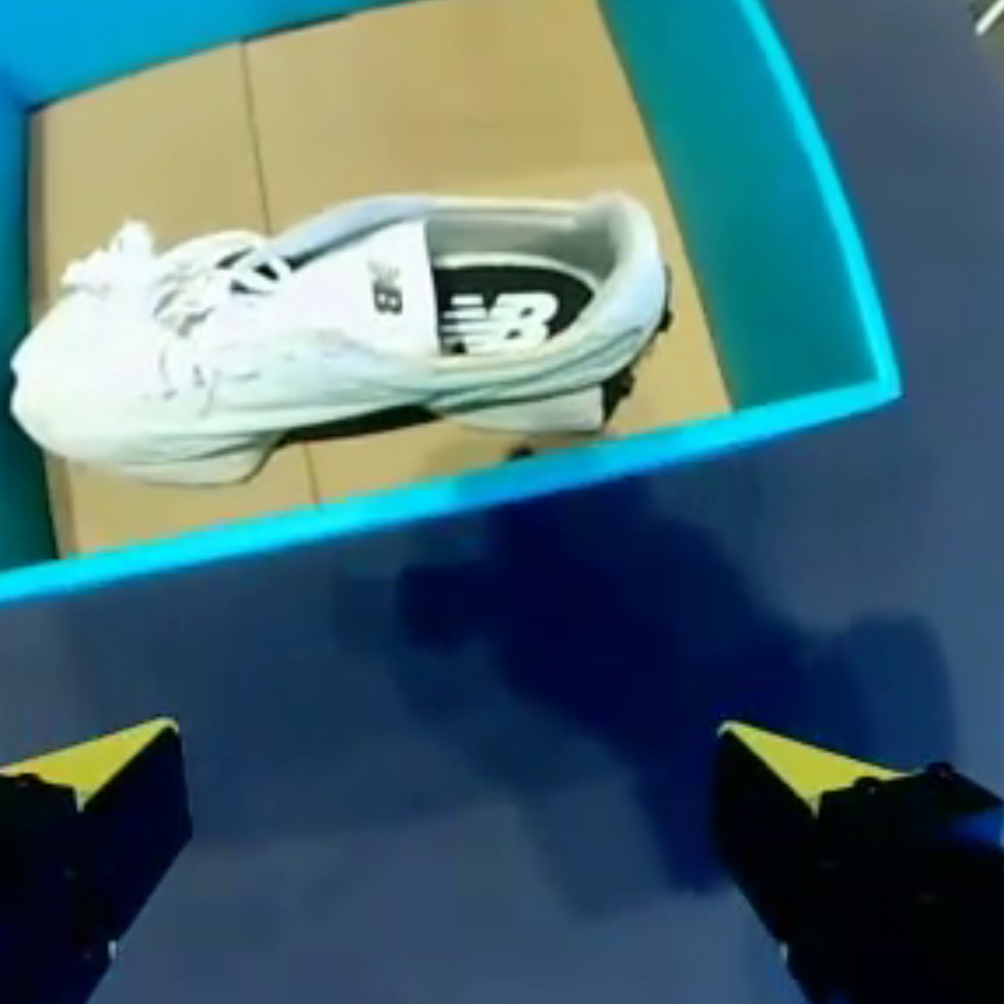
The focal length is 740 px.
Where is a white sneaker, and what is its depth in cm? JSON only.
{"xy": [484, 309], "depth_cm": 31.2}
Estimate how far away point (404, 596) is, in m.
0.35
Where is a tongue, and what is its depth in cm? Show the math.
Position in the image: (369, 288)
Edge pixels: (300, 301), (432, 286)
Span in pixels = √((432 - 300)² + (301 - 286)²) = 133 px
Actual span ≈ 4.7 cm
Depth = focal length · actual span / span in pixels = 740 · 4.7 / 133 = 26.2 cm
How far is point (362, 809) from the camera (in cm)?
33.9
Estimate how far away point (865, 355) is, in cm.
22.1
